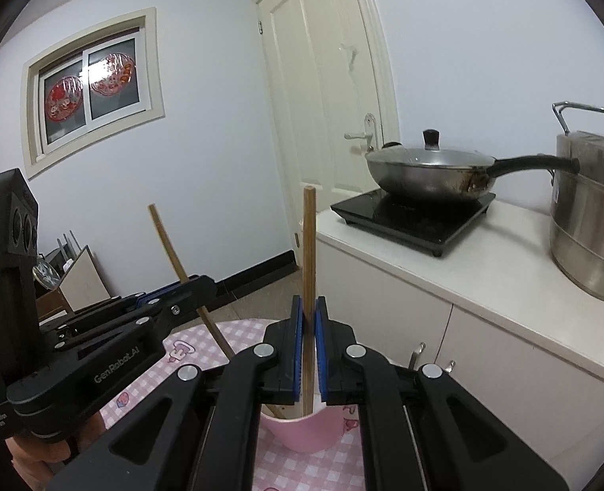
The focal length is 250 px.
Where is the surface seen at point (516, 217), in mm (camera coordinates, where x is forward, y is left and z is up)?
(433, -533, 68)

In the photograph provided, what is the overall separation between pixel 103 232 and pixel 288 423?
1575 mm

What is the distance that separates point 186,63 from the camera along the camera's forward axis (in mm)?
1079

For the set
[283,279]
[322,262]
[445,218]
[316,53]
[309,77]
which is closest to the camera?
[445,218]

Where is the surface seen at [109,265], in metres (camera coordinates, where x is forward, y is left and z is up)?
(1.203, 1.224, -0.129)

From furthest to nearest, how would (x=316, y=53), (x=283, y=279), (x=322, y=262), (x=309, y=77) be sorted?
(x=283, y=279), (x=309, y=77), (x=316, y=53), (x=322, y=262)

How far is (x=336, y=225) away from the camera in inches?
21.69

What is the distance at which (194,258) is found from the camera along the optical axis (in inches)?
60.14

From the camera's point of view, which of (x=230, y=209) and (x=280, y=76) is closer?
(x=280, y=76)

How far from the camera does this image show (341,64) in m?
0.82

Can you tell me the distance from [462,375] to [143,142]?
1.67 metres

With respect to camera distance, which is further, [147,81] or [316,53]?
[147,81]

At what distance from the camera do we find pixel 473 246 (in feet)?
1.21

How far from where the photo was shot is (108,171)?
3.485 feet

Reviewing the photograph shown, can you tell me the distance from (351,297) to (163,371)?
0.40m

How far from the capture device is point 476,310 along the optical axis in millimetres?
256

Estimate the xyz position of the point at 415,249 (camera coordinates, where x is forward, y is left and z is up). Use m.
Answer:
(0.401, -0.200, -0.008)

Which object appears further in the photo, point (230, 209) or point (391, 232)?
point (230, 209)

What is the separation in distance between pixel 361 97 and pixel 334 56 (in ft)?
0.83

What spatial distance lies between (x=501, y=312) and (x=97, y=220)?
1746 mm

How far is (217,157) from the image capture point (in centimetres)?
141.1

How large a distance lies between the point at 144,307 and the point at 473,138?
2.653 feet

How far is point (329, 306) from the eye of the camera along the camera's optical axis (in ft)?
2.01
